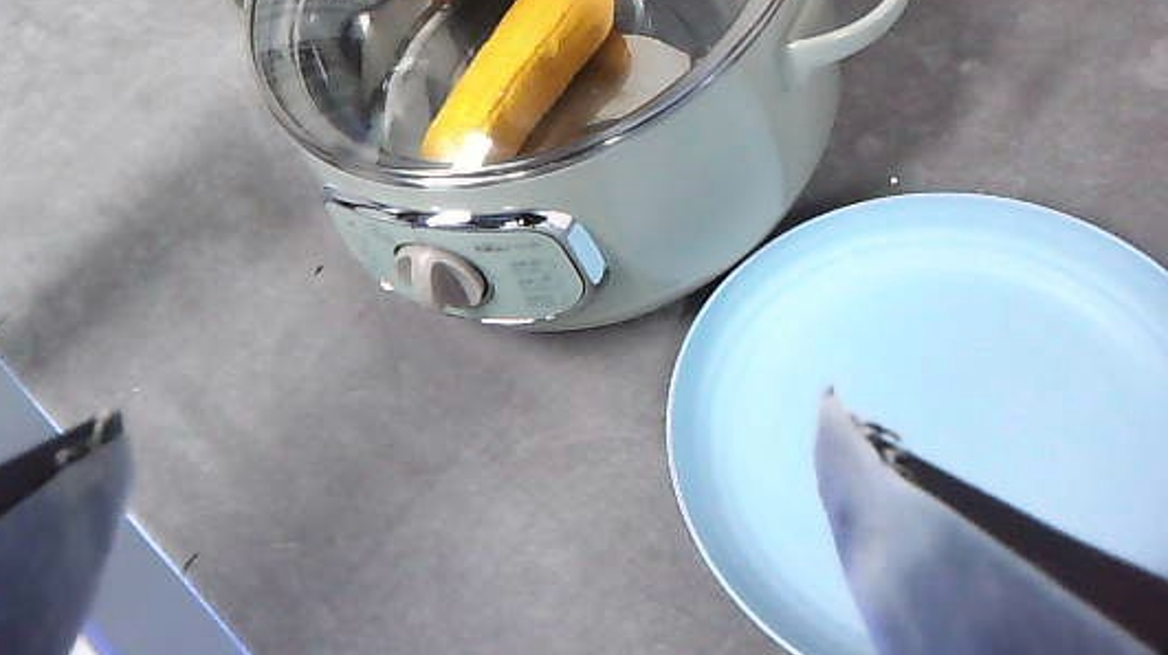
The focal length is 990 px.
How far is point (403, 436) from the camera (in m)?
0.463
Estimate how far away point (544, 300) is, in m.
0.396
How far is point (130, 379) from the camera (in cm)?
53.3
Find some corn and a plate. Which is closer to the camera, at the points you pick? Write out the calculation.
Corn: at (548, 31), depth ≈ 44.6 cm
Plate: at (984, 326), depth ≈ 39.5 cm
Comparison: 39.5 < 44.6
Closer: plate
